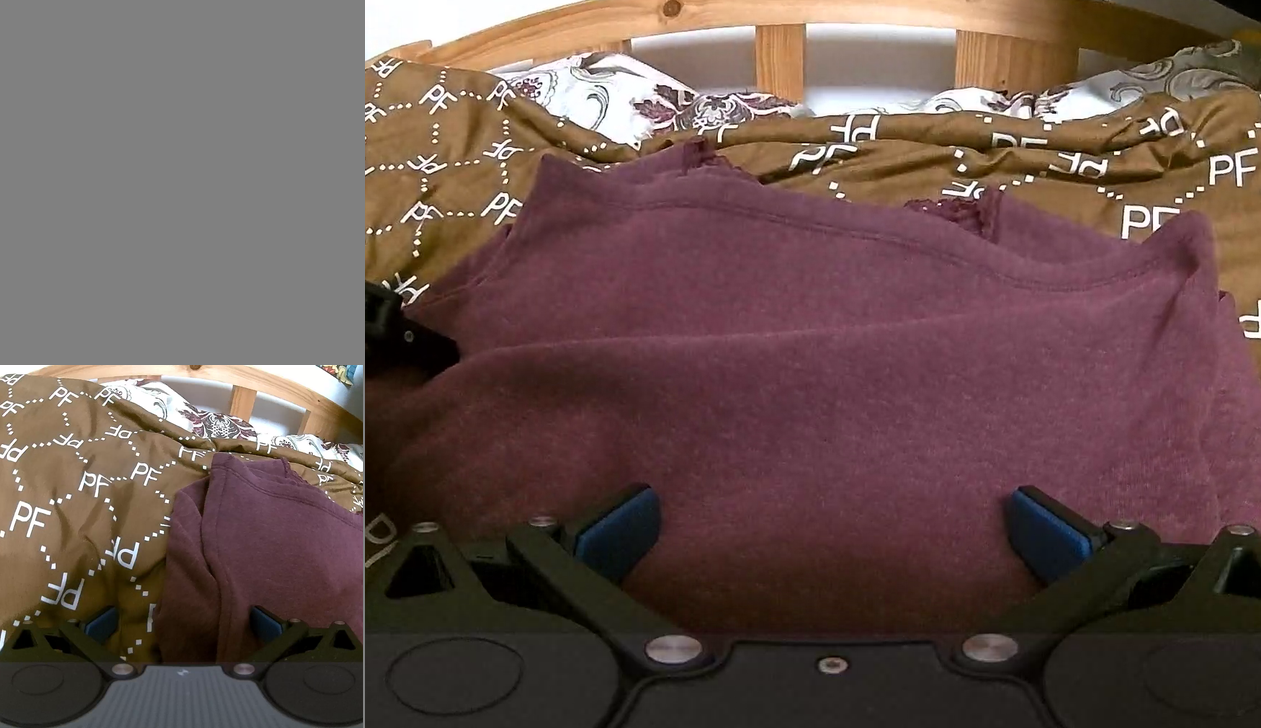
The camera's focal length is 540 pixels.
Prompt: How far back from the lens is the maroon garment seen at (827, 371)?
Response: From the lens, the maroon garment seen at (827, 371) is about 176 mm away.

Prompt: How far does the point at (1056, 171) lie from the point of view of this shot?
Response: The point at (1056, 171) sits 275 mm from the camera.

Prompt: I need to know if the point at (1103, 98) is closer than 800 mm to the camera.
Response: Yes

